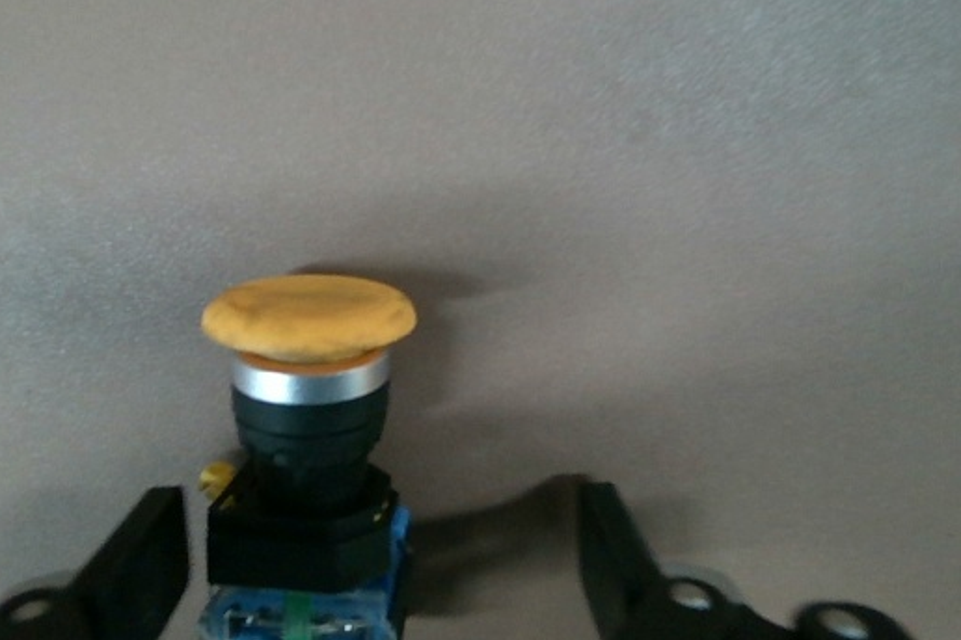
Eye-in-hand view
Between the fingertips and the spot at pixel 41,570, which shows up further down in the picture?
the spot at pixel 41,570
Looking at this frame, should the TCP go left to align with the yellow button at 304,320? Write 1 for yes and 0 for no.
1
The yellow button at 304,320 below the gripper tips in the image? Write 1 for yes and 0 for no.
0
